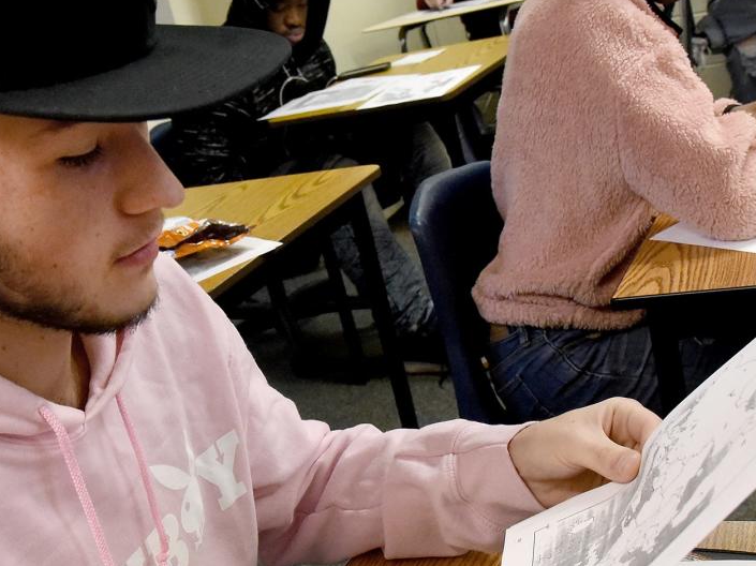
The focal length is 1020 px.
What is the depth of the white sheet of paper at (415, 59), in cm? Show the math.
Edges: (390, 62), (443, 53)
True span ≈ 19.4 cm
Span in the image = √((443 - 390)² + (62 - 53)²) = 54 px
Depth = focal length × true span / span in the image = 1020 × 19.4 / 54 = 366.4 cm
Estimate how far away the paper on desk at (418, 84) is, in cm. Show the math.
Edges: (357, 109), (480, 66)
True span ≈ 38.8 cm
Span in the image = √((480 - 357)² + (109 - 66)²) = 130 px
Depth = focal length × true span / span in the image = 1020 × 38.8 / 130 = 304.4 cm
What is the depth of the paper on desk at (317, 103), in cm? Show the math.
Edges: (264, 119), (386, 76)
True span ≈ 41.8 cm
Span in the image = √((386 - 264)² + (119 - 76)²) = 129 px
Depth = focal length × true span / span in the image = 1020 × 41.8 / 129 = 330.5 cm
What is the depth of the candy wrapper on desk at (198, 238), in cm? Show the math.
Edges: (163, 226), (248, 235)
True span ≈ 16.9 cm
Span in the image = √((248 - 163)² + (235 - 226)²) = 85 px
Depth = focal length × true span / span in the image = 1020 × 16.9 / 85 = 202.8 cm
